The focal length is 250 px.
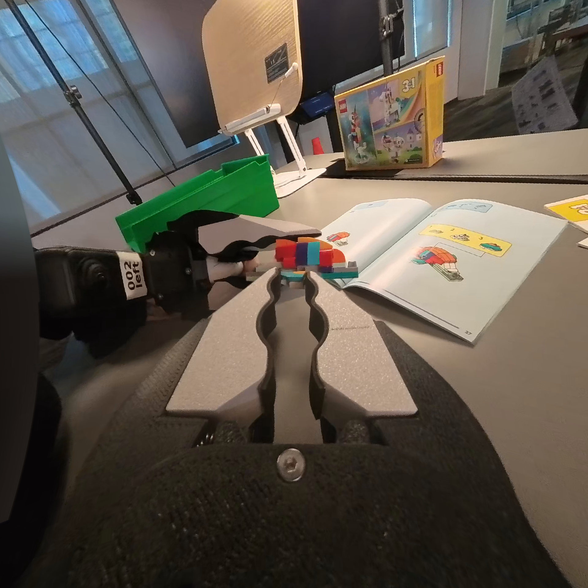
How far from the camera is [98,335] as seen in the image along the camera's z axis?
32.2 centimetres

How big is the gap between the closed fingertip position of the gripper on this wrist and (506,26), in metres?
6.232

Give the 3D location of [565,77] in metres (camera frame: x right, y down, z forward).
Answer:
(3.363, -2.676, 3.056)

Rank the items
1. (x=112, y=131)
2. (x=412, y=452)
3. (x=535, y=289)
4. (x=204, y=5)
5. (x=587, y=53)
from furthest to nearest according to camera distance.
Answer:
(x=587, y=53)
(x=112, y=131)
(x=204, y=5)
(x=535, y=289)
(x=412, y=452)

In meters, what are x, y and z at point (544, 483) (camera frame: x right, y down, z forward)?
(0.111, 0.084, 0.110)

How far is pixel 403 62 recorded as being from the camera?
351.2 centimetres

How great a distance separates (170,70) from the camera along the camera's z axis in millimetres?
1219

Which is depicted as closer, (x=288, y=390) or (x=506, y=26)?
(x=288, y=390)

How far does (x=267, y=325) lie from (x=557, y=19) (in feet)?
22.154

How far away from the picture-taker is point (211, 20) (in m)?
0.562

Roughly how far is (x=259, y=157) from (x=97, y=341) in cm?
42.2

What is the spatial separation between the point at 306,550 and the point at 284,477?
11 millimetres

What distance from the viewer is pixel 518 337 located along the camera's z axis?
0.162 meters

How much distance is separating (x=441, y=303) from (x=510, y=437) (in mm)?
94

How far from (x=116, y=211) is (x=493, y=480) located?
315.3 cm

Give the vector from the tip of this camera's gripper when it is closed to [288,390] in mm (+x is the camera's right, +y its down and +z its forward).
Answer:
(-4, 87, 35)

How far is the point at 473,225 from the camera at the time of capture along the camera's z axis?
24.2 centimetres

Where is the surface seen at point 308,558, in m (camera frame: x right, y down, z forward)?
(0.002, 0.042, 0.039)

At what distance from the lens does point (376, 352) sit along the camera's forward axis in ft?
0.266

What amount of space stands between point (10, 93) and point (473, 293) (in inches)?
130.28

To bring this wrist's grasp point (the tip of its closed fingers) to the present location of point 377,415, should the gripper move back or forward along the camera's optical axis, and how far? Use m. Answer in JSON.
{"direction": "back", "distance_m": 0.090}

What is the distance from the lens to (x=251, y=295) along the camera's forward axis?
0.110m

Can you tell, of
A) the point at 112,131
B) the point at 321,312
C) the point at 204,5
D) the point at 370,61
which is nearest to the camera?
the point at 321,312

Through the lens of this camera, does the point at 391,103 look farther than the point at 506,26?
No

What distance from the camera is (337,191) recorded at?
49.1cm

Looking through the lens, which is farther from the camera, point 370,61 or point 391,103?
point 370,61

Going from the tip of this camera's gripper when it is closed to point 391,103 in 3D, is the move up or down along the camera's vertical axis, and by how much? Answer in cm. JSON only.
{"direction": "up", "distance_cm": 30.4}
